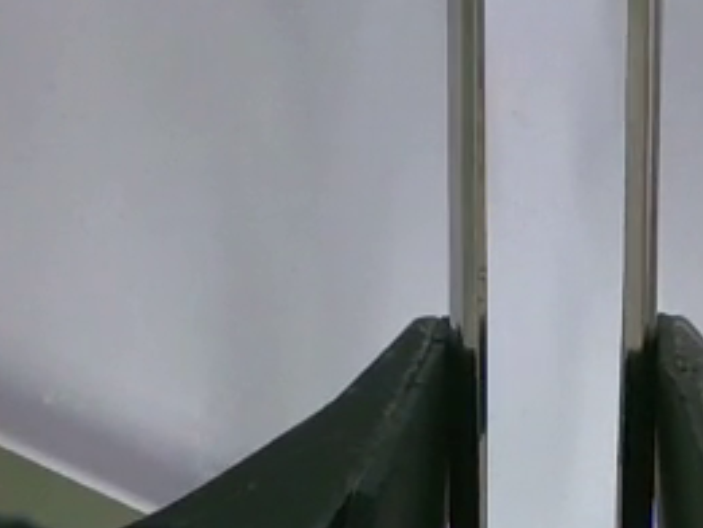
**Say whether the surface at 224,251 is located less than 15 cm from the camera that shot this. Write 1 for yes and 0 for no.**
0

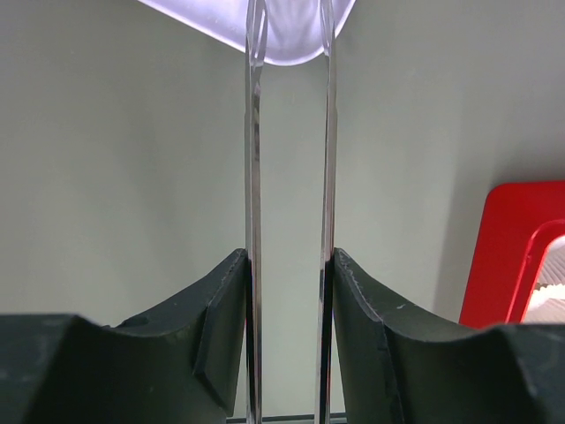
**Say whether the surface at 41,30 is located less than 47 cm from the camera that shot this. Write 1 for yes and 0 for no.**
1

